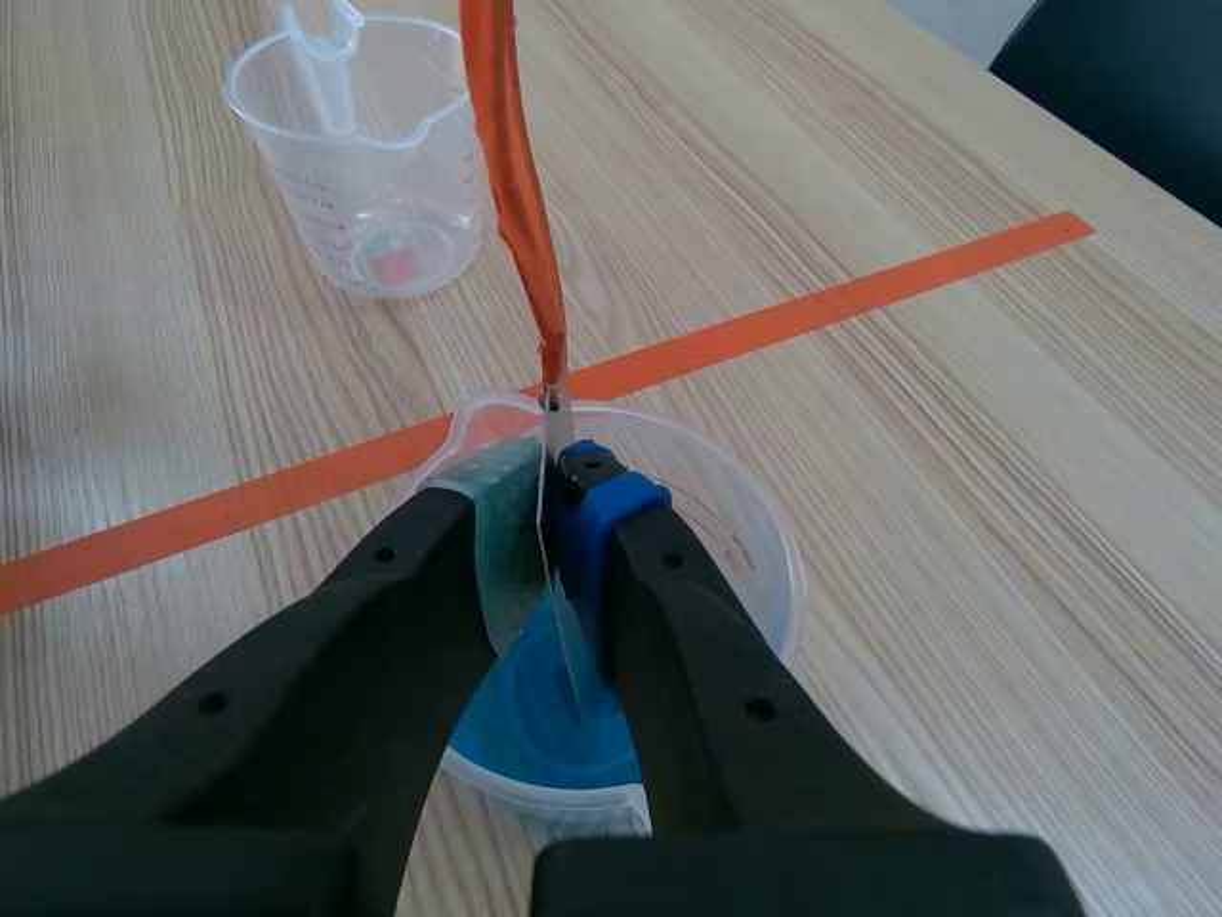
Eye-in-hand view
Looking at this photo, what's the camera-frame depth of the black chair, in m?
0.462
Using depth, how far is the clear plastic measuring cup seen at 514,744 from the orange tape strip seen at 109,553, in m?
0.160
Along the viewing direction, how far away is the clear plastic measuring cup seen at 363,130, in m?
0.327
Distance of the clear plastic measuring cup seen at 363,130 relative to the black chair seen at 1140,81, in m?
0.469
